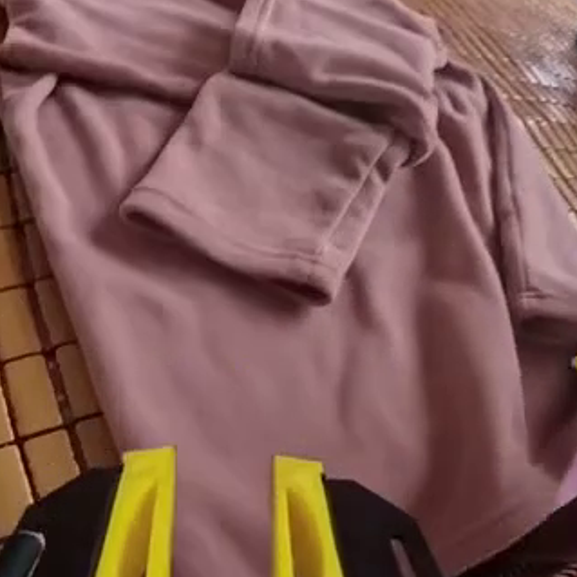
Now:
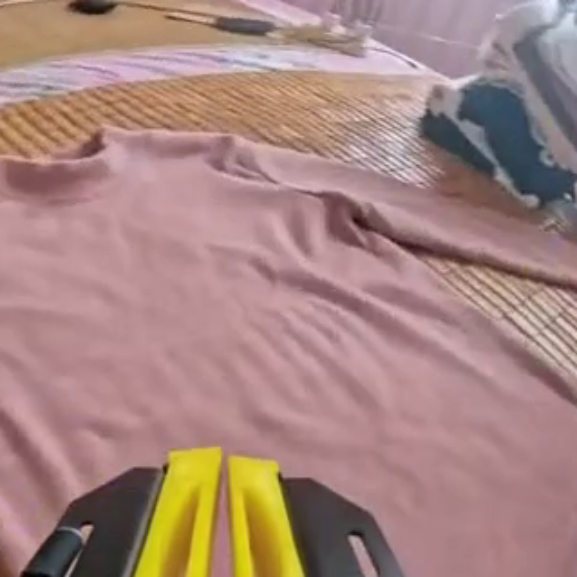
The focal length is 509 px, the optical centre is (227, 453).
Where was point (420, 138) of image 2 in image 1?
[574, 47]
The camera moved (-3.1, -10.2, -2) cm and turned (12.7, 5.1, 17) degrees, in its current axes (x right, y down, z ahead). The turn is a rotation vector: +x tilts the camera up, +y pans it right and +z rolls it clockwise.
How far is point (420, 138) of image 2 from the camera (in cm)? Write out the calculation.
In image 1: (574, 47)
Lens distortion: too large to triangulate
Depth by eye ≈ 80.1 cm
